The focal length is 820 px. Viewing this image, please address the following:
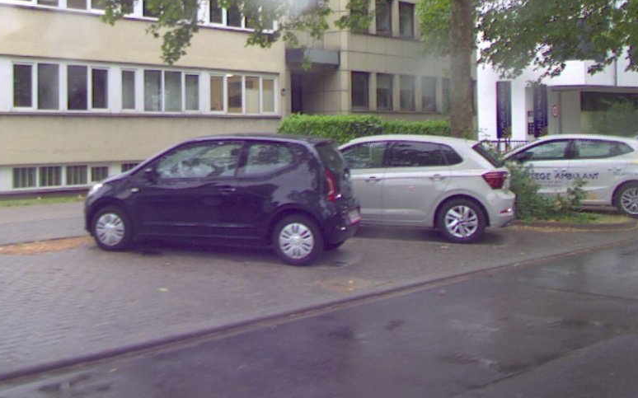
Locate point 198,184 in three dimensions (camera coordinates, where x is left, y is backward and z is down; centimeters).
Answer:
(145, -984, -15)

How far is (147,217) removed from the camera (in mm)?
10040

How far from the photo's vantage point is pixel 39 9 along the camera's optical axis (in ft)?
68.2

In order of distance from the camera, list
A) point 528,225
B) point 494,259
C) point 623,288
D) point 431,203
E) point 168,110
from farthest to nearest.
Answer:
point 168,110, point 623,288, point 528,225, point 431,203, point 494,259

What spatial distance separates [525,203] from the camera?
1220cm

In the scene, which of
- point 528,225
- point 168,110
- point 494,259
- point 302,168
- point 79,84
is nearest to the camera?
point 302,168

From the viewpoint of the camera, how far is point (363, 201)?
10.2 metres

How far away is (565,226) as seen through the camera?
1388 cm

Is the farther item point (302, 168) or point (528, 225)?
point (528, 225)

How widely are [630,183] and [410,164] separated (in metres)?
5.78

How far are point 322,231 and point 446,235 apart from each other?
3.45 m

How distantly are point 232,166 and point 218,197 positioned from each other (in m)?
0.42

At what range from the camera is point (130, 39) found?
23386mm

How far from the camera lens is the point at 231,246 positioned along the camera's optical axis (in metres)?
10.7

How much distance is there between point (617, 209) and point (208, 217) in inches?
383

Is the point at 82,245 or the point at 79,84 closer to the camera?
the point at 82,245

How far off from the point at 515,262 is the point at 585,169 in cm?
648

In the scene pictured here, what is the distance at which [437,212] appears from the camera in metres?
12.0

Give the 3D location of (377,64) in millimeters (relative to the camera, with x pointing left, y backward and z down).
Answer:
(-2125, -31774, -4901)

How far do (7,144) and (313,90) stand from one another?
13.8m

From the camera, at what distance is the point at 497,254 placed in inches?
421

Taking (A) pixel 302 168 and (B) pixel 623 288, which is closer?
(A) pixel 302 168

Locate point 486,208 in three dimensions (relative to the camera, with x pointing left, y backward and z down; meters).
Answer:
(-2.18, -11.82, 0.10)
